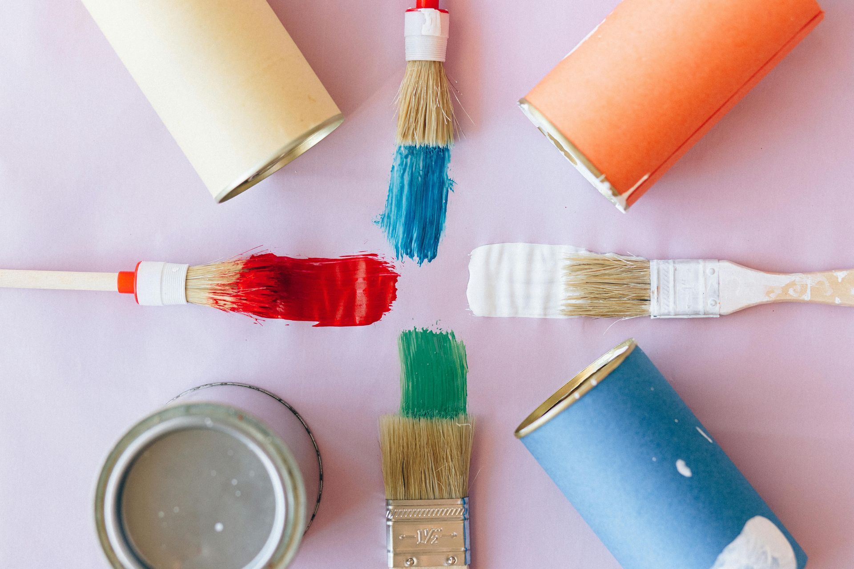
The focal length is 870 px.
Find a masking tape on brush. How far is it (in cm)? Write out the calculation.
Location: (426, 34)
Edge pixels: (424, 61), (428, 8)
Size in the image = √((428 − 424)² + (61 − 8)²) = 53 px
Actual size ≈ 2.4 cm
Distance = focal length × actual size ÷ size in the image = 870 × 2.4 ÷ 53 = 39.4 cm
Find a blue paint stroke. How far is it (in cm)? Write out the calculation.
Location: (416, 201)
Edge pixels: (410, 258), (424, 146)
Size in the image = √((424 − 410)² + (258 − 146)²) = 113 px
Actual size ≈ 5.5 cm
Distance = focal length × actual size ÷ size in the image = 870 × 5.5 ÷ 113 = 42.3 cm
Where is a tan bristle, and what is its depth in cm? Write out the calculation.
Location: (425, 457)
Edge pixels: (383, 455), (470, 458)
Size in the image = √((470 − 383)² + (458 − 455)²) = 87 px
Actual size ≈ 4.1 cm
Distance = focal length × actual size ÷ size in the image = 870 × 4.1 ÷ 87 = 41.0 cm
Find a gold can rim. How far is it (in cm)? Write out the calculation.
Location: (280, 158)
Edge pixels: (217, 201), (343, 116)
Size in the image = √((343 − 217)² + (201 − 116)²) = 152 px
Actual size ≈ 6.8 cm
Distance = focal length × actual size ÷ size in the image = 870 × 6.8 ÷ 152 = 38.9 cm
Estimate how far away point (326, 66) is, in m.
0.422
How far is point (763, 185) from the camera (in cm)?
42.0
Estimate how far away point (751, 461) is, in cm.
41.6
